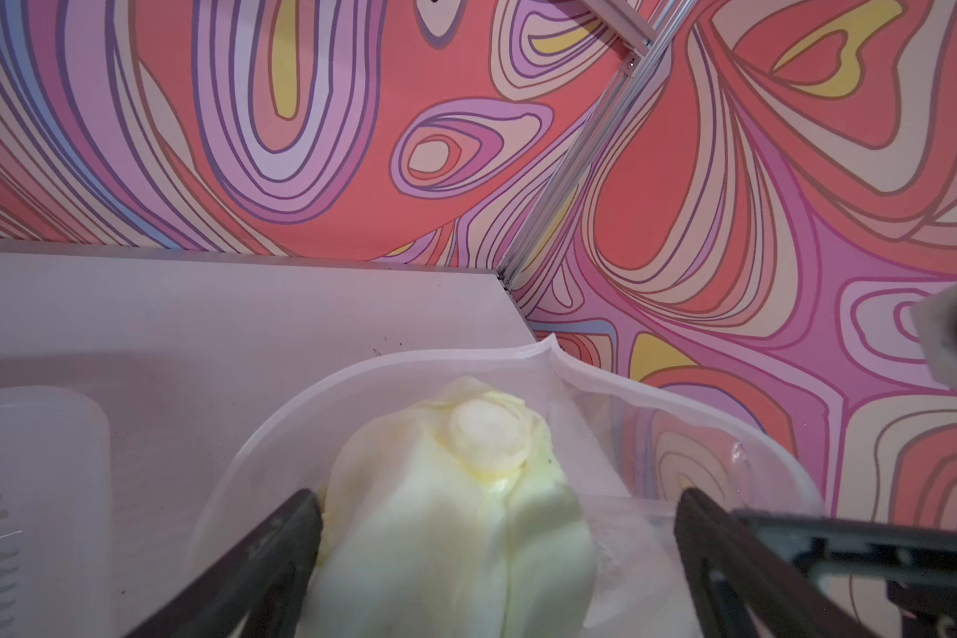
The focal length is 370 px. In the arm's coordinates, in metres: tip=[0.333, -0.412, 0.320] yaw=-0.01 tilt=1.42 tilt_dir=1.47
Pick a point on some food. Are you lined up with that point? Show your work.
Food: at (459, 552)
Going straight down, the gripper lands at: (495, 515)
Gap right in the image ≈ -0.007 m
Gap up in the image ≈ -0.007 m
Image right, in the arm's axes = (cos(yaw), sin(yaw)) = (cos(-0.01), sin(-0.01)) = (1.000, -0.010)
Image up, in the arm's axes = (-sin(yaw), cos(yaw)) = (0.010, 1.000)
Move = gap right × image right + gap up × image up = -0.007 × (1.000, -0.010) + (-0.007) × (0.010, 1.000) = (-0.007, -0.007) m
New position = tip + move = (0.333, -0.412) + (-0.007, -0.007) = (0.326, -0.419) m
Length of the move = √((-0.007)² + (-0.007)²) = 0.010 m
Lined up (within 0.02 m)? 0.010 < 0.02, so yes
